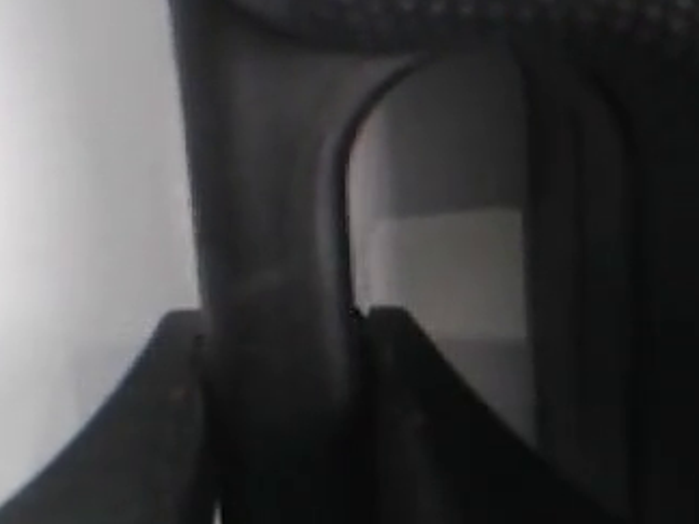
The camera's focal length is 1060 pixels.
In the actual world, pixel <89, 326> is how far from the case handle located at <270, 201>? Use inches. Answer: ~2.2 inches
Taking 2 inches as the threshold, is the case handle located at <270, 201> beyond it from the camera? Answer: Yes
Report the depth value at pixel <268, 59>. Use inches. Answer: ~3.8 inches
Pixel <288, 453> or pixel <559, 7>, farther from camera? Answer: Pixel <288, 453>
